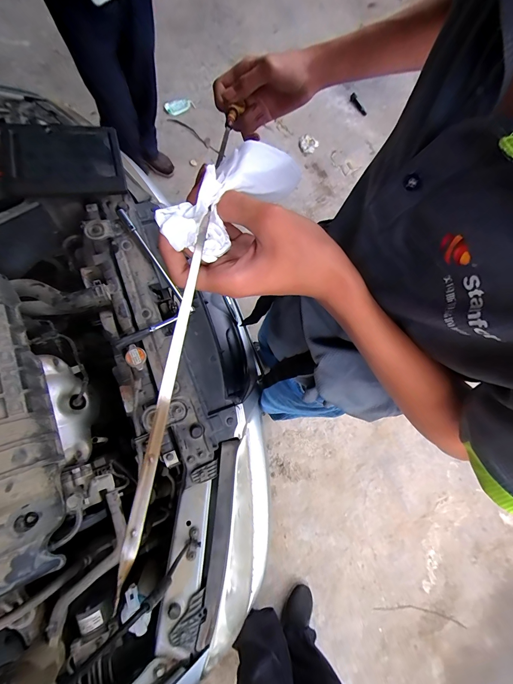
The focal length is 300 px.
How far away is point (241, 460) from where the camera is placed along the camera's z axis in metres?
0.706

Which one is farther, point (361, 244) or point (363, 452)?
point (363, 452)

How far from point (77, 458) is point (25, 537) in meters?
0.198

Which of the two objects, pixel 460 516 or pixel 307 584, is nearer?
pixel 307 584

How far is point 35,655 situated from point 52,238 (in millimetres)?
901

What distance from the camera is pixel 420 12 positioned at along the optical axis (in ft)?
1.127

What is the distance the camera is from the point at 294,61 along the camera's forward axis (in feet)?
1.187

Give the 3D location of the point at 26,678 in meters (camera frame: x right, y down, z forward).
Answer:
(-0.373, 0.546, 0.485)

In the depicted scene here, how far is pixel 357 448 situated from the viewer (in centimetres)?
134.5

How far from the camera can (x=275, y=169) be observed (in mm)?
224

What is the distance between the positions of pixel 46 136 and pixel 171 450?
85.3 cm

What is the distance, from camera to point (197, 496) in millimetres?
634

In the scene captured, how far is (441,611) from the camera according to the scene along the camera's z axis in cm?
124.7

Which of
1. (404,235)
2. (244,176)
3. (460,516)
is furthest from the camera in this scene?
(460,516)

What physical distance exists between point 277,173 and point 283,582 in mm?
1454

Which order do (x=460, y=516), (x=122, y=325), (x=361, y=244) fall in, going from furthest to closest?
(x=460, y=516)
(x=122, y=325)
(x=361, y=244)

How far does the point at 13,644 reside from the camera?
0.595 meters

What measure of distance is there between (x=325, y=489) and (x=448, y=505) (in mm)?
578

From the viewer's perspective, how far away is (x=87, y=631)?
23.54 inches

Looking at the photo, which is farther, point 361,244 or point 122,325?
point 122,325

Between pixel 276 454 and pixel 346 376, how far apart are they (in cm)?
104.3

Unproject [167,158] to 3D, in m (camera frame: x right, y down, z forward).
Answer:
(-0.494, -1.011, 1.651)

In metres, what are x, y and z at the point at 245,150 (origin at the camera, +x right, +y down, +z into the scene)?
(-0.008, -0.139, 0.216)
